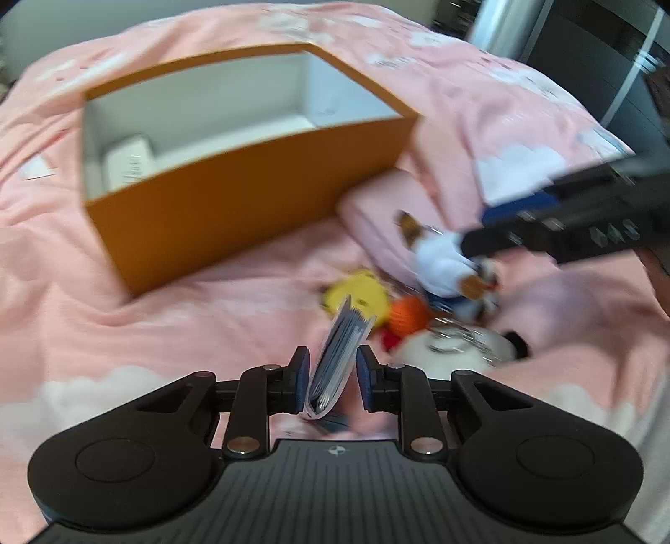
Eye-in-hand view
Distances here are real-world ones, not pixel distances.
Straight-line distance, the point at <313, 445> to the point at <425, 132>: 35.7 centimeters.
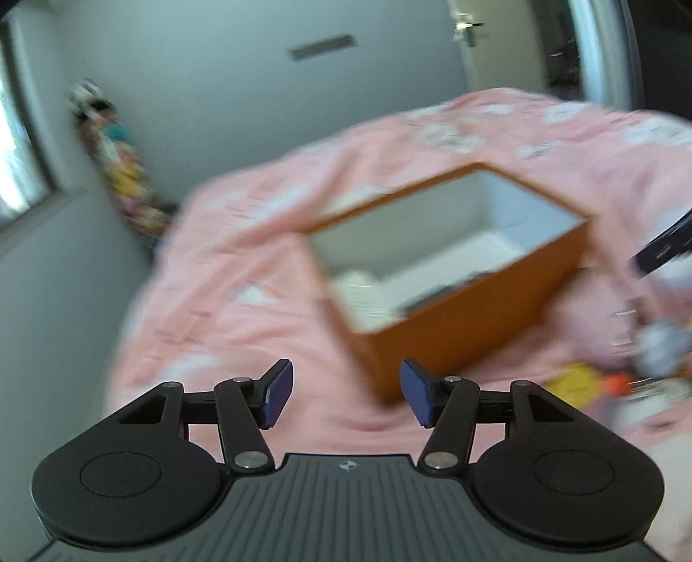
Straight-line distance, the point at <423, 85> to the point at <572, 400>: 223.2 centimeters.
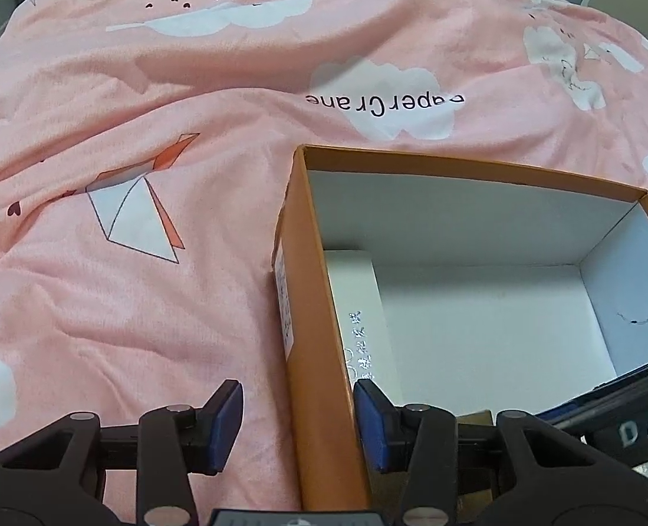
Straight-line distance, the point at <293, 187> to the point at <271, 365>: 10.0 centimeters.
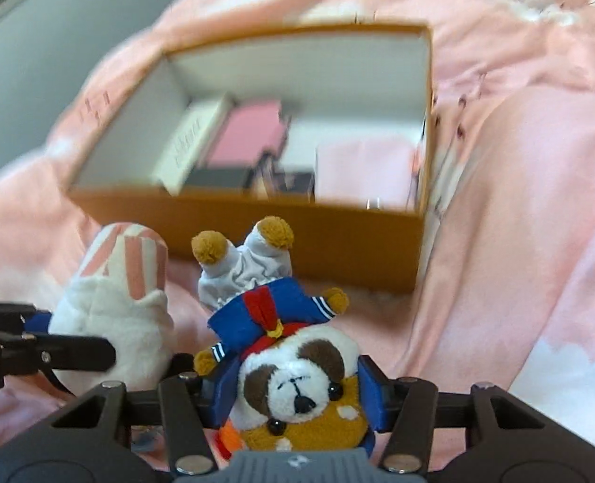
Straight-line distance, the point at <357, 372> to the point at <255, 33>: 34.7 centimeters.
